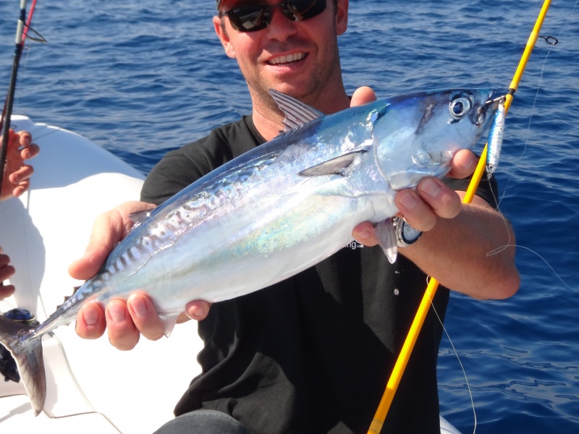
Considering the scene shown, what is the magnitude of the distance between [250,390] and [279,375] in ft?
0.50

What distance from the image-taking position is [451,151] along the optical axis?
6.63 feet

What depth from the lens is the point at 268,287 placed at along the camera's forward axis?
277cm

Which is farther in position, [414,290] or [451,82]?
[451,82]

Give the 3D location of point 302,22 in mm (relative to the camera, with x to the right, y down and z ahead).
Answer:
(58, -885, 3037)

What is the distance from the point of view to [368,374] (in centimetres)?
275

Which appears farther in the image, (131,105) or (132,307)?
(131,105)

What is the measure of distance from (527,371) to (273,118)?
2.69 metres

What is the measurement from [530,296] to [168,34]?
397 inches

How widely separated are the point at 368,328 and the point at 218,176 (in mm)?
978

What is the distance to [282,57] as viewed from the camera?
3.07m

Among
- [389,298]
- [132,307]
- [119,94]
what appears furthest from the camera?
[119,94]

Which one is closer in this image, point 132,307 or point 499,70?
point 132,307

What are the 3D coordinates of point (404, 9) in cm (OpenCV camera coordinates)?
(236, -424, 1364)

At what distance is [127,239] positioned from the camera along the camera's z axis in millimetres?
2359

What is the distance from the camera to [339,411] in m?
2.72

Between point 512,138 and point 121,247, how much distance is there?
5.88 meters

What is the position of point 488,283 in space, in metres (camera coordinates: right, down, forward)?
(0.76, 0.26, 2.56)

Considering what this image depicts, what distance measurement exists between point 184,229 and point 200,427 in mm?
896

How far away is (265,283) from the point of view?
2.17 meters

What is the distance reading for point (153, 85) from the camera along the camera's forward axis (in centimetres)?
1053

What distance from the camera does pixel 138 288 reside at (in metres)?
2.30

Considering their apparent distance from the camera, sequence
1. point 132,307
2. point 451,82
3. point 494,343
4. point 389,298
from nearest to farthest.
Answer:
point 132,307
point 389,298
point 494,343
point 451,82
